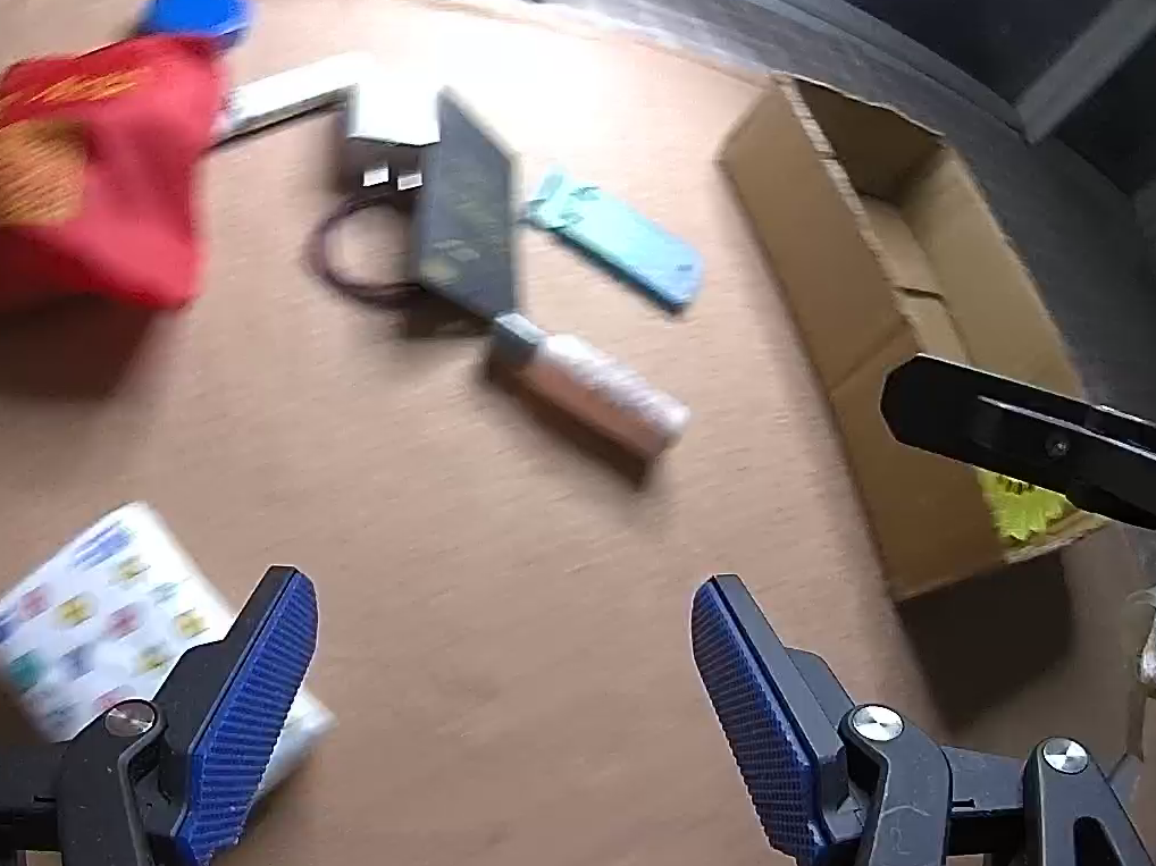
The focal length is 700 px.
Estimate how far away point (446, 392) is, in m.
0.230
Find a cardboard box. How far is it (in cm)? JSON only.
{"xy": [907, 246], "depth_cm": 38.8}
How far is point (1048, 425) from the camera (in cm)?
9.9
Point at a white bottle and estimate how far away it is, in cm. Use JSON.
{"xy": [599, 391], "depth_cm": 23.0}
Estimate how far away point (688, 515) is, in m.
0.240
